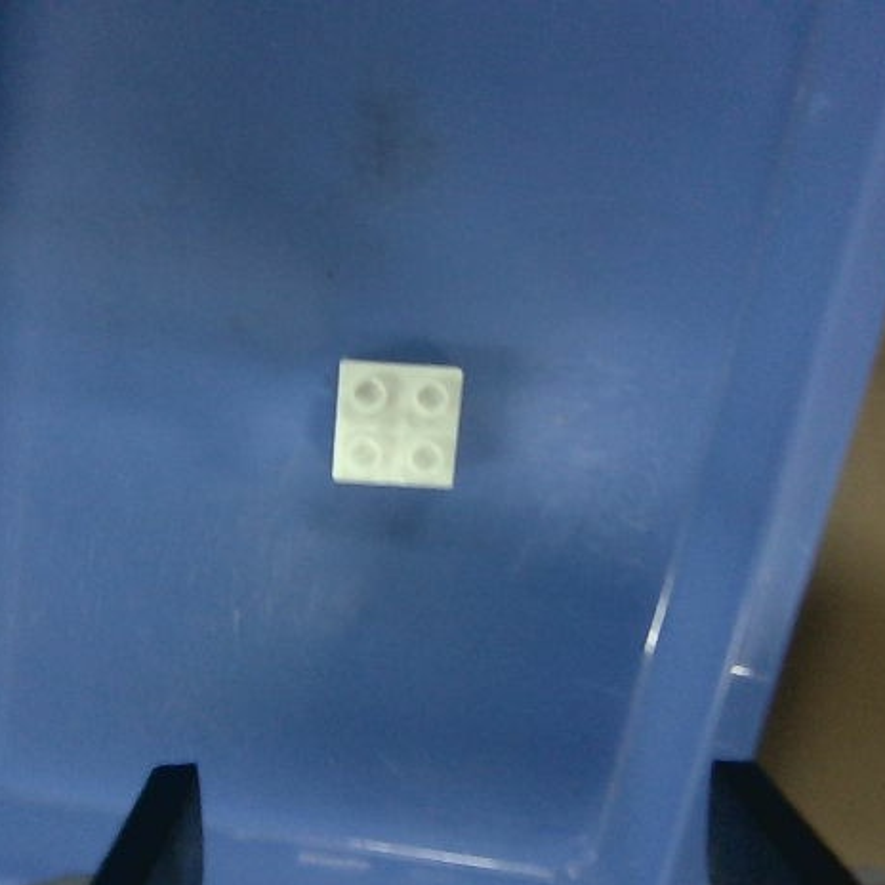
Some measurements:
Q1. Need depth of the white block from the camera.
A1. Estimated at 25.2cm.

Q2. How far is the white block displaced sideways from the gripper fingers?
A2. Approximately 1.1cm to the left.

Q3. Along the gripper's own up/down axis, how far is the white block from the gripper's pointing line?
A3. Estimate: 6.1cm up.

